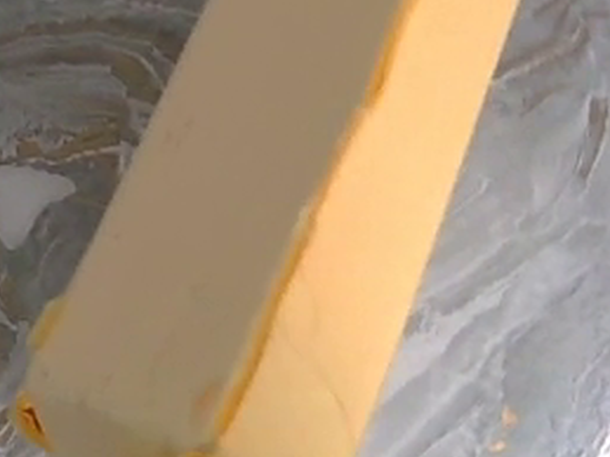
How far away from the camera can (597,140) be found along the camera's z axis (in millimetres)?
252

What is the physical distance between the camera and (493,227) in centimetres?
24.0

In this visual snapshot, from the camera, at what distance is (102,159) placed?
0.718 feet

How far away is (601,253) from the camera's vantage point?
0.246 metres

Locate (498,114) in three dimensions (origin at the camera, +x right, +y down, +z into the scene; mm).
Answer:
(50, -30, 247)

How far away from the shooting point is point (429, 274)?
233 millimetres

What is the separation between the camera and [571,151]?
25.0cm

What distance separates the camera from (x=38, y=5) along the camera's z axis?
0.222 m

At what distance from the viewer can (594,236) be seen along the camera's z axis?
0.246 m

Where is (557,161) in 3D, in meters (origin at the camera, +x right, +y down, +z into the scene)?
(0.065, -0.018, 0.248)

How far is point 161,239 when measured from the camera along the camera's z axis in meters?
0.107

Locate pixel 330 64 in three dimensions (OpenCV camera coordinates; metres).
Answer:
(0.003, -0.018, 0.103)
